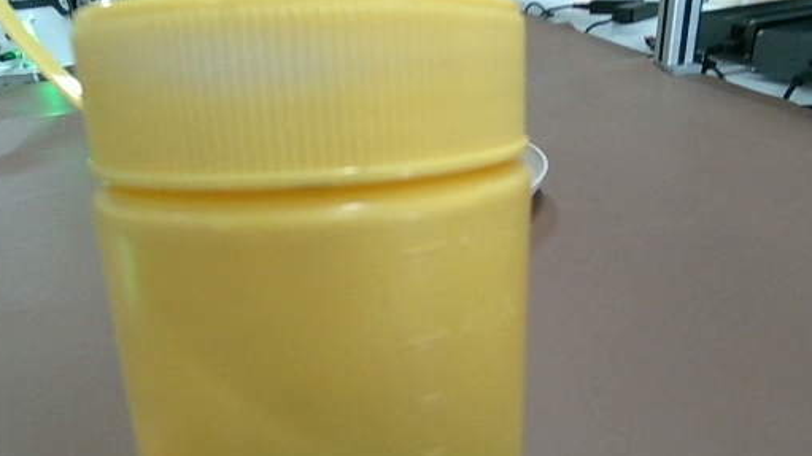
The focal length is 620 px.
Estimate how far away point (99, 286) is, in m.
0.407
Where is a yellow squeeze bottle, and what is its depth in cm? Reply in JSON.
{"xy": [304, 112], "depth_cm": 6.6}
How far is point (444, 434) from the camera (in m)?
0.081
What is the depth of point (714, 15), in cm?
87.8
